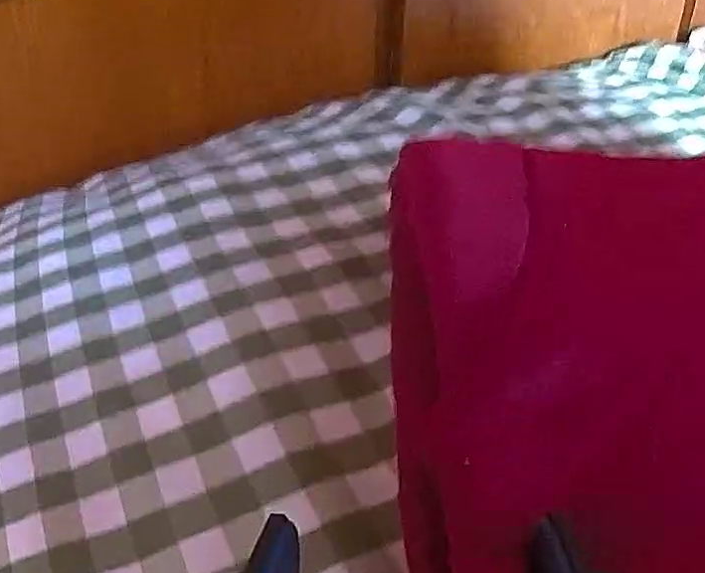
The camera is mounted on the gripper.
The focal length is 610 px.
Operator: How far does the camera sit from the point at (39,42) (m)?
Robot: 0.348
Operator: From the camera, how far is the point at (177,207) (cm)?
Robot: 31.0
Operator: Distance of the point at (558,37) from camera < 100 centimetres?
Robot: yes
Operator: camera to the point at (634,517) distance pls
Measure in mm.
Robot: 116
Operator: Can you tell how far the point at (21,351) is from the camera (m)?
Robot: 0.234
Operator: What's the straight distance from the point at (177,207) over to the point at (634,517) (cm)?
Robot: 26.4
